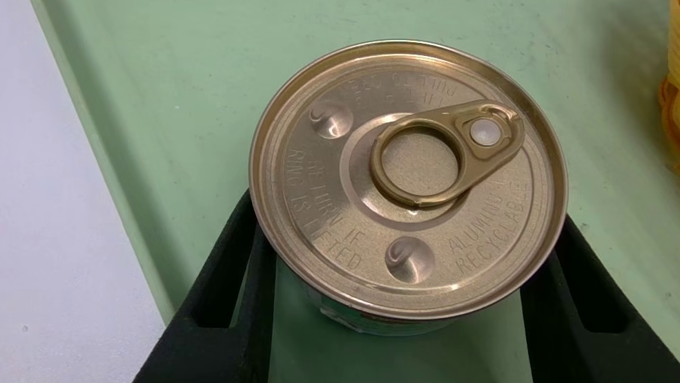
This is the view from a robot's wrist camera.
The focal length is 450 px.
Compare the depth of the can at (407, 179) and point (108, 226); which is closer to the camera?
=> The nearer one is the can at (407, 179).
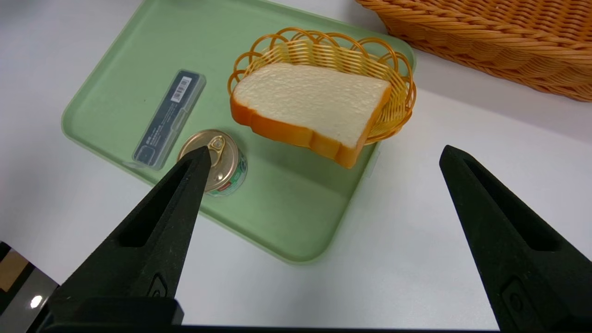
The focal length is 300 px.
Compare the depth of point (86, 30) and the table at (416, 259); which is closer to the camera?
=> The nearer one is the table at (416, 259).
